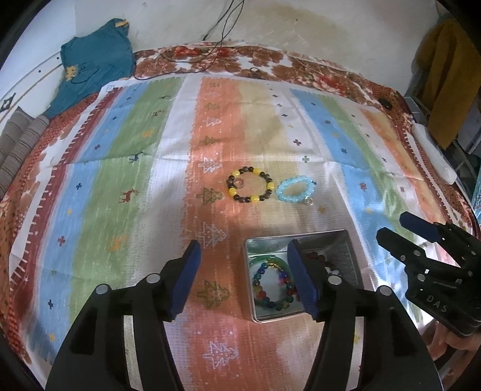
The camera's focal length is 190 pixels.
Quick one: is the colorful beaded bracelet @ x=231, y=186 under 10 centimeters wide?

yes

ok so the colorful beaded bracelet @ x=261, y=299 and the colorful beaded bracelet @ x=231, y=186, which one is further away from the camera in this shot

colorful beaded bracelet @ x=231, y=186

